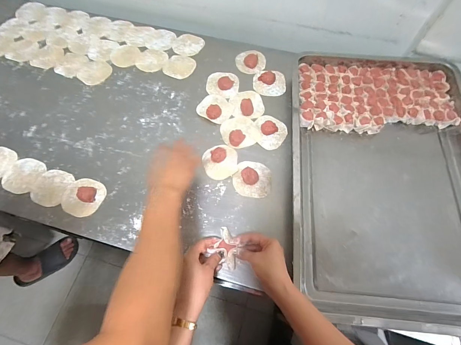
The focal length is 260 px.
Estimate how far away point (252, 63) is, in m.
0.691
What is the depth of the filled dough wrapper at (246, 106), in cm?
64.0
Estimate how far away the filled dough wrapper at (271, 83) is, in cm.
67.2
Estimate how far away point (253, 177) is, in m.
0.550
